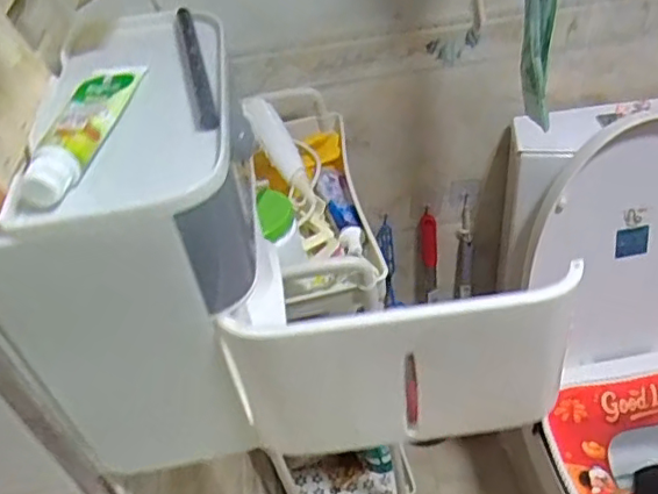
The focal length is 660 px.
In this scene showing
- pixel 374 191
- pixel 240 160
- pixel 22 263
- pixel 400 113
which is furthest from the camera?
pixel 374 191

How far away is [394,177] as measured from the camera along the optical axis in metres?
1.077

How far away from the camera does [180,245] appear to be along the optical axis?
318 mm

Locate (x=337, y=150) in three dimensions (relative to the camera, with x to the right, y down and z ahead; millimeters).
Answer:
(13, -129, 895)

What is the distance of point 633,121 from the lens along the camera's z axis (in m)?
0.858

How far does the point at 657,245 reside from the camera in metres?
0.998

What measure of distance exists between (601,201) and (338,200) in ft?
1.297

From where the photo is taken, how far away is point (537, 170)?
0.953 m

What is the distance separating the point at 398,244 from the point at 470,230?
132mm

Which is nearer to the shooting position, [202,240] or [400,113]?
[202,240]

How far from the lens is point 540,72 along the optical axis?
714mm

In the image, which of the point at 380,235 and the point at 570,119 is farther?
the point at 380,235

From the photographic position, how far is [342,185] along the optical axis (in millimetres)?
862

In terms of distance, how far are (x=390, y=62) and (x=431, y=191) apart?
24.4cm

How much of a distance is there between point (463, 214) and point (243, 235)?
841 mm

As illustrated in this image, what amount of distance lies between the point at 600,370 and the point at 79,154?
95.4 centimetres

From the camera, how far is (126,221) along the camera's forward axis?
303 mm

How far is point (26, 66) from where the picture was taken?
396 millimetres

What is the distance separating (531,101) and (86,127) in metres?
0.550

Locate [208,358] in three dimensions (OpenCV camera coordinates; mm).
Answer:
(-67, 63, 376)

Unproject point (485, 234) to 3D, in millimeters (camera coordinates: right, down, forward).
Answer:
(288, -24, 1193)

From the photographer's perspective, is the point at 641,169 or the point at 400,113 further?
the point at 400,113

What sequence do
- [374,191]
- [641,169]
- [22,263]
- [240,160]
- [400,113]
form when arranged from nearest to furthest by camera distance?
[22,263] < [240,160] < [641,169] < [400,113] < [374,191]
